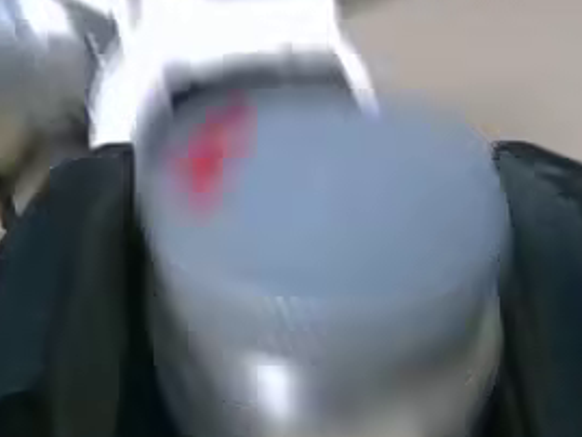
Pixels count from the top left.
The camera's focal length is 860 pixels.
Q: Estimate how far the surface at <429, 358> lies from the surface at <187, 379> in the physical scene.
A) 3.0cm
B) 1.4cm
A: A)
Q: Estimate the distance between the camera and the surface at <187, 379>.
A) 5.9cm
B) 3.2cm
C) 10.8cm
A: C)
Q: camera to the surface at <314, 275> distance pls
A) 9.9cm
B) 4.5cm
C) 6.7cm
D) 14.6cm
A: A)
Q: What's the spatial distance between the surface at <308, 332> and the surface at <273, 334>?
A: 0.4cm
